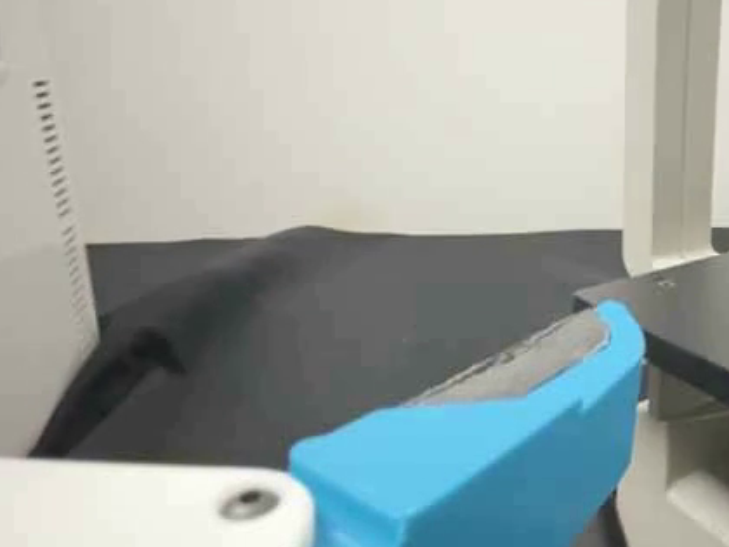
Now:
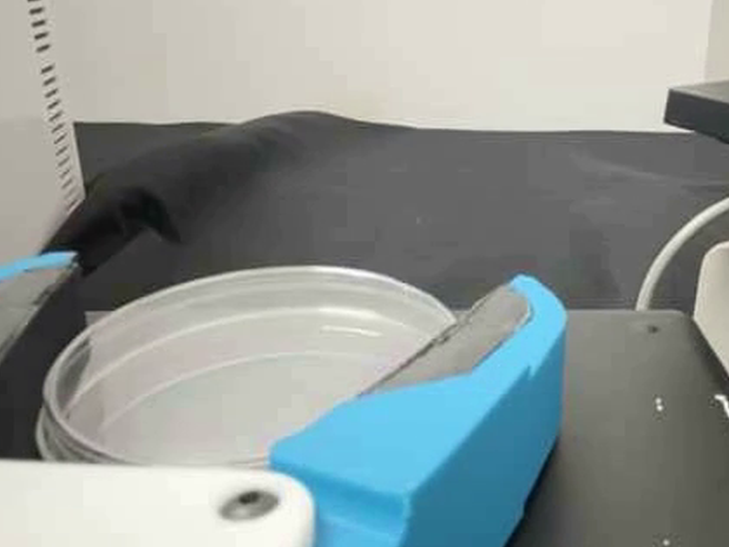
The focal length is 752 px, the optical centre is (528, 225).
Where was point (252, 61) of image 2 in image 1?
[252, 180]
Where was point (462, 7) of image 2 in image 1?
[445, 123]
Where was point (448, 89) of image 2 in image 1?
[436, 197]
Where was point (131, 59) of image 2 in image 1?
[139, 184]
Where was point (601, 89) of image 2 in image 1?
[578, 190]
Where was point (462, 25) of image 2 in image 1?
[446, 138]
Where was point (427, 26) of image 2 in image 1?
[414, 141]
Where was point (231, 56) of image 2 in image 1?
[233, 176]
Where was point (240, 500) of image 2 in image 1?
on the gripper
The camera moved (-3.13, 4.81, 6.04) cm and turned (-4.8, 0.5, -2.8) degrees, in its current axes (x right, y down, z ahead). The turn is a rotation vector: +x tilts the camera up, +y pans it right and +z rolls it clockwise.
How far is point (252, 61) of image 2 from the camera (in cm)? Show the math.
Match in image 1: (252, 180)
Lens distortion: small
With the camera's turn undone = (252, 180) rotated by (4.8, -0.5, 2.8) degrees = (246, 102)
Parallax in y = 102 - 61 = 41 px
Pixels from centre = 102 - 225 = -123 px
Depth = (focal length * move down - pixels from centre * move ahead) / parallax = (752 * 4.81 - (-123) * 6.04) / 41 = (3617.12 - (-742.92)) / 41 = 4360.04 / 41 = 106.3 cm
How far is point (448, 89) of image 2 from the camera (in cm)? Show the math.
Match in image 1: (436, 197)
Lens distortion: small
With the camera's turn undone = (436, 197) rotated by (4.8, -0.5, 2.8) degrees = (432, 129)
Parallax in y = 129 - 89 = 40 px
Pixels from centre = 129 - 225 = -96 px
Depth = (focal length * move down - pixels from centre * move ahead) / parallax = (752 * 4.81 - (-96) * 6.04) / 40 = (3617.12 - (-579.84)) / 40 = 4196.96 / 40 = 104.9 cm
